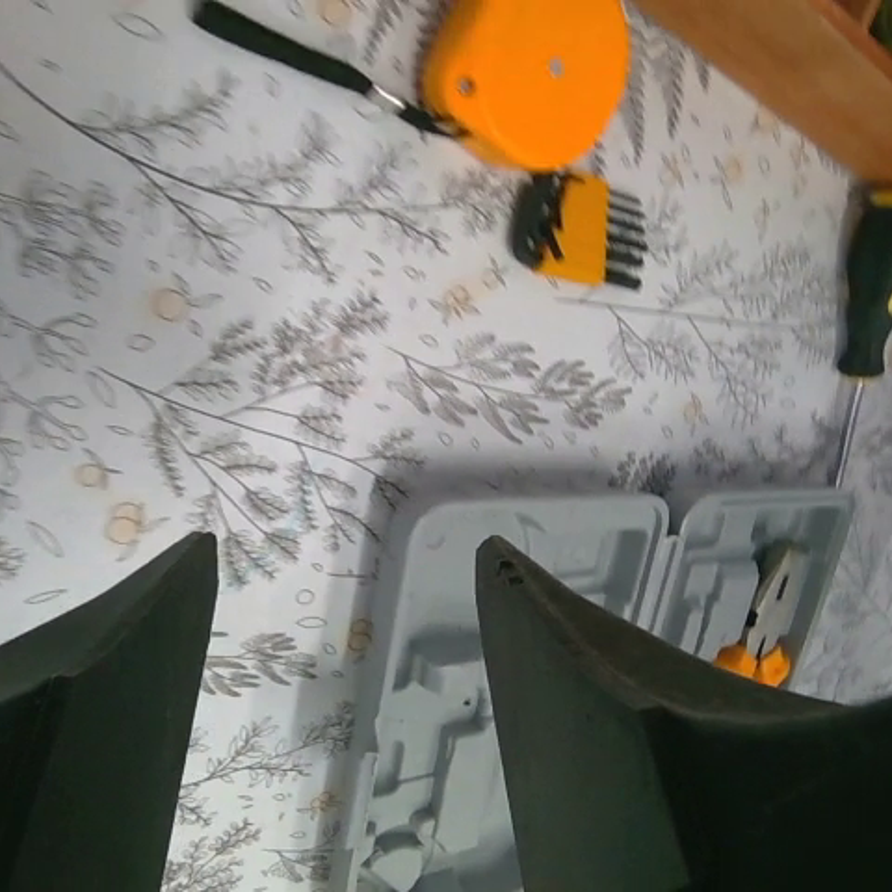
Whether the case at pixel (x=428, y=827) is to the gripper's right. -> Yes.
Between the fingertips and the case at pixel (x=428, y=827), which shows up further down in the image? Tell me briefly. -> In the image, the case at pixel (x=428, y=827) appears further down.
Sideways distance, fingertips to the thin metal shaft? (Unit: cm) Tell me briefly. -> Probably 25.2 centimeters to the right.
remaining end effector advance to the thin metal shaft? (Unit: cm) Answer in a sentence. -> I'd say 17.0 centimeters.
